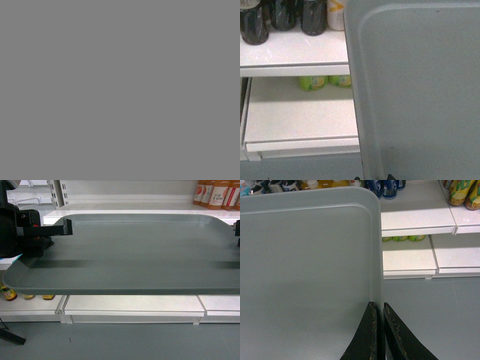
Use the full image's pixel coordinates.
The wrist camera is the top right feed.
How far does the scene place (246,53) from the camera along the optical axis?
0.674 metres

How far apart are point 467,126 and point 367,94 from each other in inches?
1.77

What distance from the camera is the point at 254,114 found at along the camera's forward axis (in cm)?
86.9

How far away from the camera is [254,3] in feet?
2.033

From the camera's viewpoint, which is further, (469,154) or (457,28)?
(457,28)

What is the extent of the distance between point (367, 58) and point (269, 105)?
813 mm

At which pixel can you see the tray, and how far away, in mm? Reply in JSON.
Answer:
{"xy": [467, 125], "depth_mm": 120}

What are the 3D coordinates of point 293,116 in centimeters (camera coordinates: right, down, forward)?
(-21.4, 8.3, 87.8)

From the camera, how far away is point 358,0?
0.154 meters

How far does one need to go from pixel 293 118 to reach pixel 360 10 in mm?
760

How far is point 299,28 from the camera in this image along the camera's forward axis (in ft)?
2.424

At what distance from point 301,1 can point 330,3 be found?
69 millimetres

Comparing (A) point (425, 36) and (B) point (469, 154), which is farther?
(A) point (425, 36)

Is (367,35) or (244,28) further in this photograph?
(244,28)

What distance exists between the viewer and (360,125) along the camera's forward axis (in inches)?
4.46

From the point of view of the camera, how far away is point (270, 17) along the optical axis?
2.330ft

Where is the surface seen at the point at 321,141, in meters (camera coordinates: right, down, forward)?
(-0.119, 0.160, 0.845)

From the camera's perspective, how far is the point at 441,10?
0.546 feet
